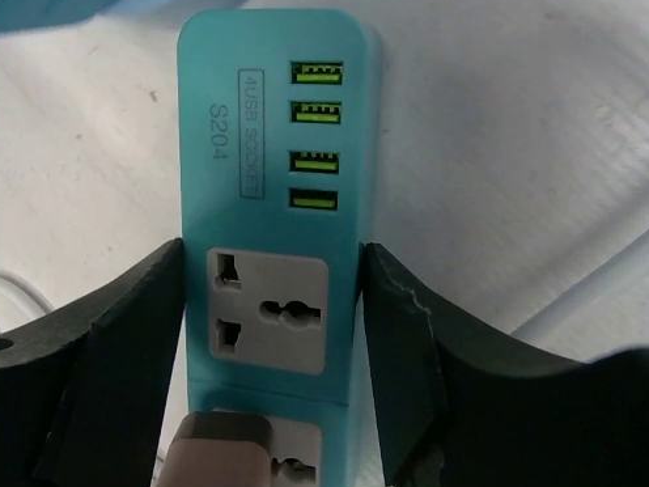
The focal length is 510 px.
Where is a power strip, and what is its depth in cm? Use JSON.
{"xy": [278, 85], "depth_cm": 12.4}
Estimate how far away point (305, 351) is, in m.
0.137
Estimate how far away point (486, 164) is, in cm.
14.1
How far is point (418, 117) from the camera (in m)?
0.146
